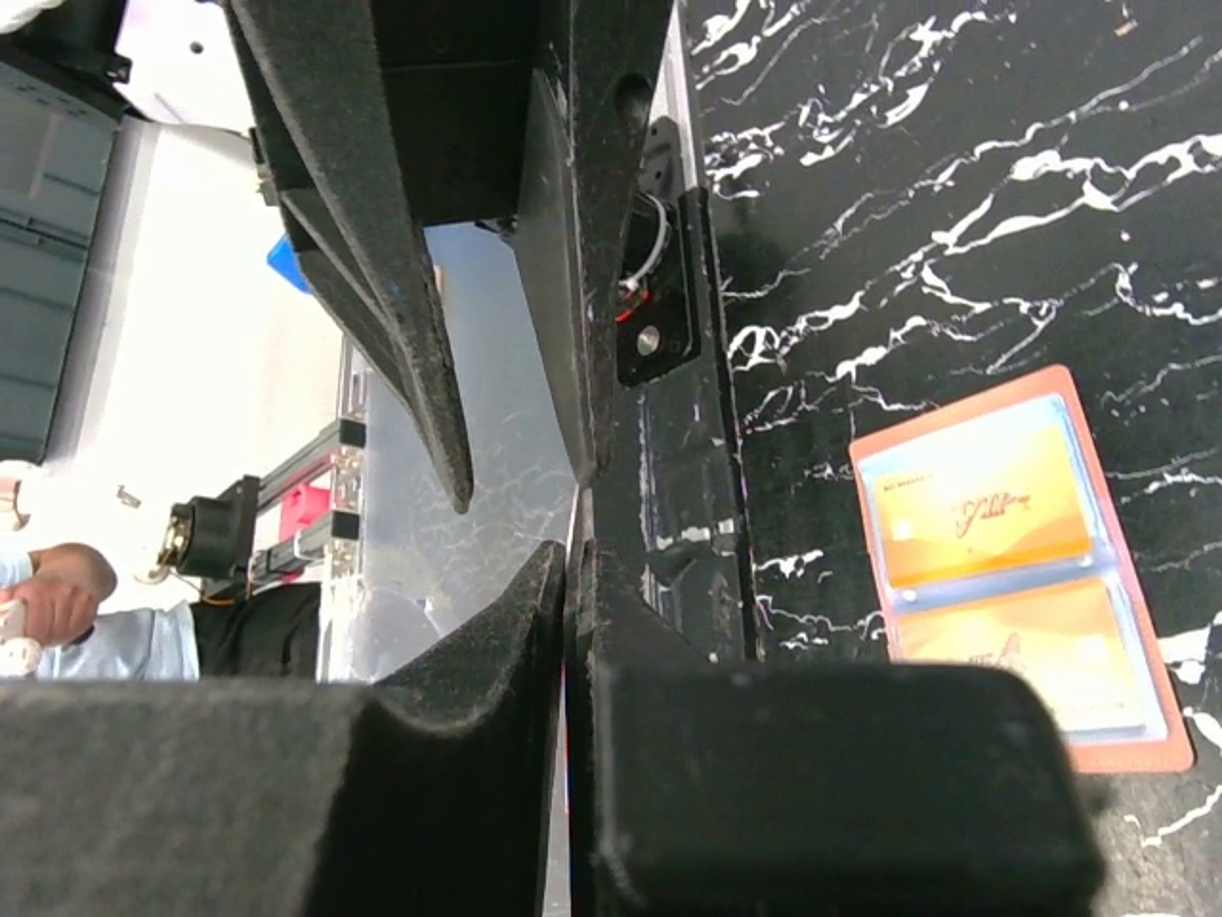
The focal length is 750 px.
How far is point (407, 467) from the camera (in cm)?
75.8
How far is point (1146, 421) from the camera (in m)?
0.29
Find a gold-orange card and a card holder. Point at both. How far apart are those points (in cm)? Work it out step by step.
Gold-orange card: at (999, 511), depth ≈ 31.7 cm
Card holder: at (999, 554), depth ≈ 31.3 cm
Offset in the image plane ≈ 1.8 cm
Depth offset = 31.7 - 31.3 = 0.4 cm
Total distance = √(offset in the image plane² + depth offset²) = √(1.8² + 0.4²) = 1.8 cm
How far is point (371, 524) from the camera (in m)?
0.80
